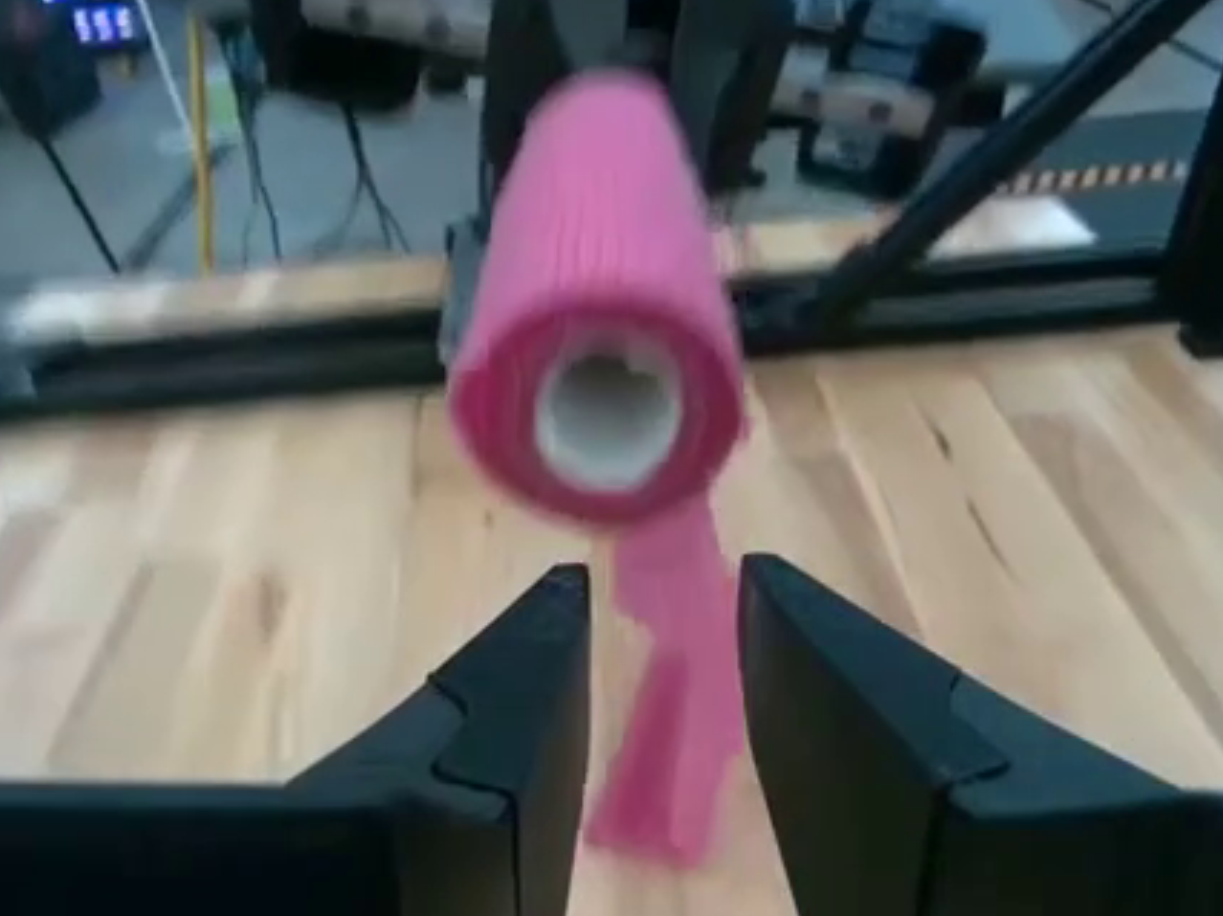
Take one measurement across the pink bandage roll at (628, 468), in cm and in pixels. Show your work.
True size ~ 2.7 cm
Edges: (483, 468), (719, 468)
Size in pixels = 719 - 483 = 236 px
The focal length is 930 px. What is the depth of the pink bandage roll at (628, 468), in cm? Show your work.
Distance = focal length * true size / size in pixels = 930 * 2.7 / 236 = 10.6 cm
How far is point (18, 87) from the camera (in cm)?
364.1
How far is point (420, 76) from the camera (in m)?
0.251
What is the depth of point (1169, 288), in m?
0.537
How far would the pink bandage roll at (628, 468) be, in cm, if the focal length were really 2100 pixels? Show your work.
Distance = focal length * true size / size in pixels = 2100 * 2.7 / 236 = 24.0 cm
